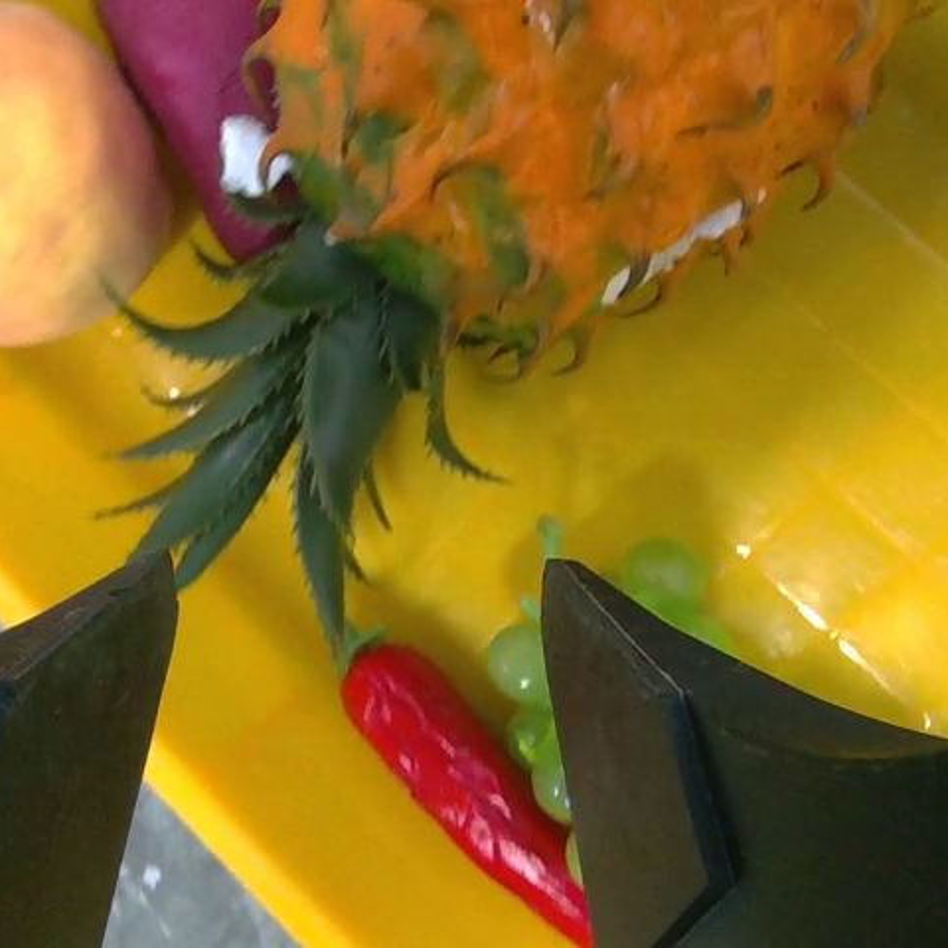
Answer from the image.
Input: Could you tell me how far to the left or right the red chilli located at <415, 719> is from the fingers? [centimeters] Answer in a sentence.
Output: Measured sideways from the fingers, the position of the red chilli located at <415, 719> is 1.1 cm to the right.
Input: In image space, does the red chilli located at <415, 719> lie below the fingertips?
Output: Yes.
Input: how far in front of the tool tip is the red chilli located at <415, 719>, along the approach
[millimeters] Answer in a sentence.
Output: To be level with the red chilli located at <415, 719>, the gripper must still advance 7 mm.
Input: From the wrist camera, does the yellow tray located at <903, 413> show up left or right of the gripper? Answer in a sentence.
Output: Relative to the gripper, the yellow tray located at <903, 413> is on the right.
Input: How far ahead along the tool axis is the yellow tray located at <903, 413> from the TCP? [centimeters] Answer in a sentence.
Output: Along the gripper's pointing direction, the yellow tray located at <903, 413> lies ahead of the fingertips by 5.2 cm.
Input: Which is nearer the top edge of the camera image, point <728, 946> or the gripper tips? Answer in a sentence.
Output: The gripper tips are nearer the top of the camera image than point <728, 946>.
